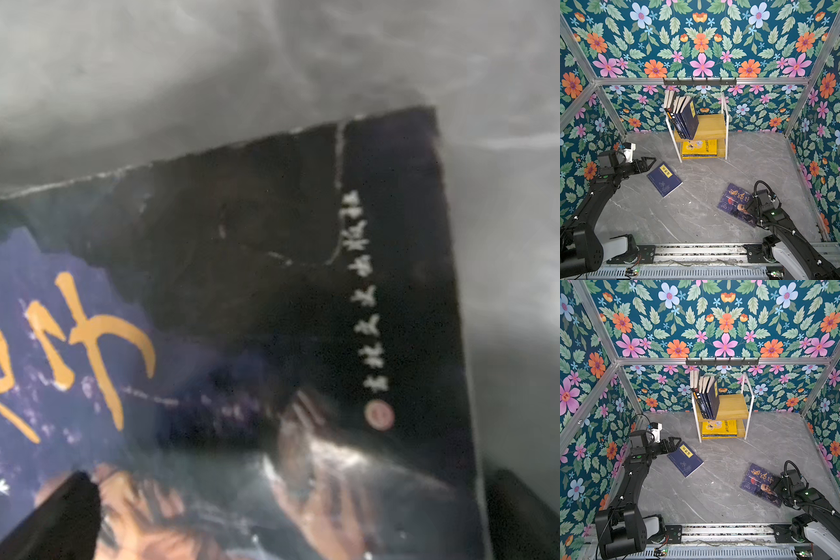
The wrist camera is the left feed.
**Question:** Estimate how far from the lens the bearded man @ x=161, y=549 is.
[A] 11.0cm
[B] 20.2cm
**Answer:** A

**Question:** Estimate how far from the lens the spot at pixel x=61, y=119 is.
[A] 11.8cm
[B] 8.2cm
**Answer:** A

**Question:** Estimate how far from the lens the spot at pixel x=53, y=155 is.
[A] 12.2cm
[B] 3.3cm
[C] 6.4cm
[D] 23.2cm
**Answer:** A

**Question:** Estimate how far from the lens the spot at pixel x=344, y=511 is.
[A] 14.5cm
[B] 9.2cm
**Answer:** B

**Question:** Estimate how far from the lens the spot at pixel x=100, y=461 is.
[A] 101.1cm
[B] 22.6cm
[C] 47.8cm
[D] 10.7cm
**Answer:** D

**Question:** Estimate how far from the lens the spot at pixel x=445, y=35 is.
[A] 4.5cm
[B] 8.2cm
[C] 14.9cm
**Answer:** B

